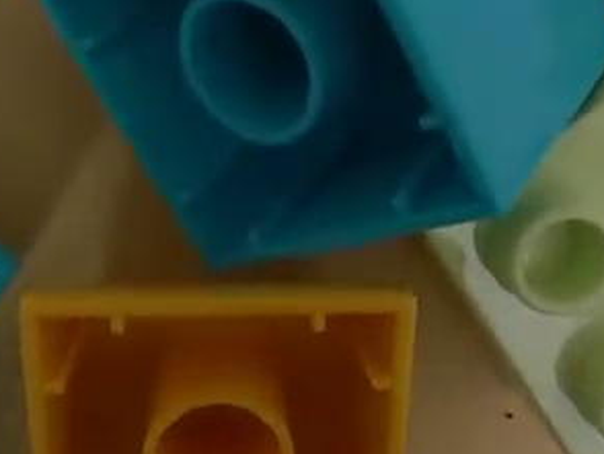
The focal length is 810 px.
How far from the camera would you say the blue block at pixel (261,40) is, in cm? Answer: 6.4 centimeters
How far is the blue block at pixel (261,40) away from the spot at (93,397), in cm? Answer: 3.6 centimeters
Depth reading at the spot at (346,128), in cm? Answer: 6.5 centimeters
What's the spatial distance between the spot at (387,40) and the spot at (387,317), in cm? Answer: 2.3 centimeters
distance from camera to the spot at (93,397), in cm? Answer: 7.3 centimeters
In this image, is the spot at (397,118) over 4 centimeters away from the camera? Write 1 for yes and 0 for no. Answer: 1
I'd like the distance from the camera to the spot at (286,224). Measure in cm. Answer: 6.7 centimeters
Depth estimate for the spot at (397,366), please. Measure in cm. Answer: 6.9 centimeters
